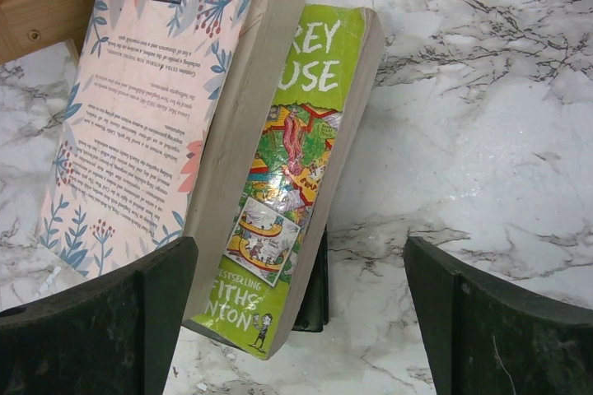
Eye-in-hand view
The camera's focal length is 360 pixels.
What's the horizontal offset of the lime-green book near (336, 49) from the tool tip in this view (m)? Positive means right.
0.020
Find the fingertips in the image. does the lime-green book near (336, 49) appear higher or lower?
higher
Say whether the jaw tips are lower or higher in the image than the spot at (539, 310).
higher
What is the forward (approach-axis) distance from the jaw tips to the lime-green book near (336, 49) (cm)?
9.9
